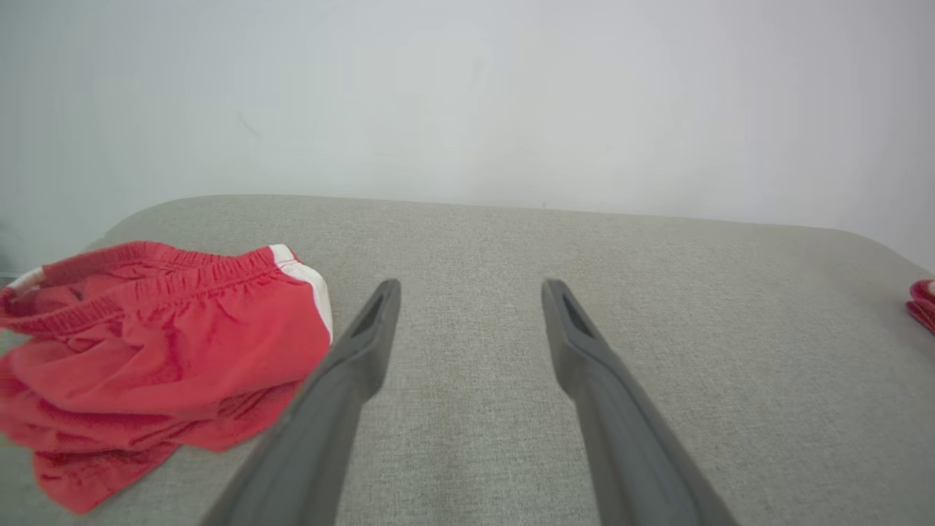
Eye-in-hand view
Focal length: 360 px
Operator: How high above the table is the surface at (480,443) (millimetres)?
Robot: 0 mm
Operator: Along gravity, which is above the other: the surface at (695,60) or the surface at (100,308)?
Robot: the surface at (695,60)
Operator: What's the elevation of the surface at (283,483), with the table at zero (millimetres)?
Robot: 126 mm
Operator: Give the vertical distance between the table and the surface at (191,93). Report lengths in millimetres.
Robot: 39 mm
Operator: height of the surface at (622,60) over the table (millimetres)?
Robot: 132 mm
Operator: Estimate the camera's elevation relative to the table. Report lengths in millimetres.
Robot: 191 mm
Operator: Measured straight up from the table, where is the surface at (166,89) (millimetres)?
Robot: 41 mm
